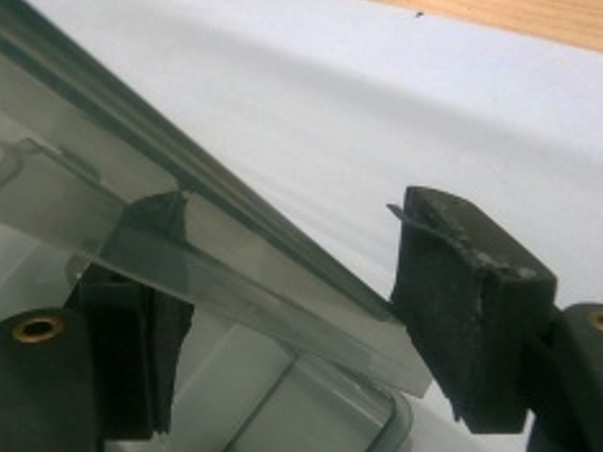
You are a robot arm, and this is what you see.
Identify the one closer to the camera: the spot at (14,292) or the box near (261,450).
box near (261,450)
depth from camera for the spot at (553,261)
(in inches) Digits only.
7.0
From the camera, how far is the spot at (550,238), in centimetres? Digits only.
18.3
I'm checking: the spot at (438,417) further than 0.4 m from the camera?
Nope
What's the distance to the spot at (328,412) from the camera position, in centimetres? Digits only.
17.3
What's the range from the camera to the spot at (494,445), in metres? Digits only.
0.157
